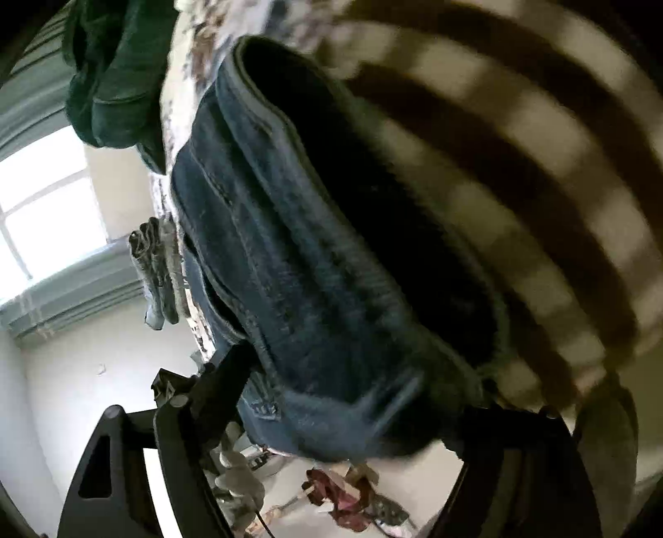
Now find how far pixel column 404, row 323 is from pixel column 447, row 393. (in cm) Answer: approximately 2.8 cm
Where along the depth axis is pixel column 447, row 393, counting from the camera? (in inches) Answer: approximately 2.7 in
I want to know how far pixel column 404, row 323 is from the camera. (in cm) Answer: approximately 7.1 cm
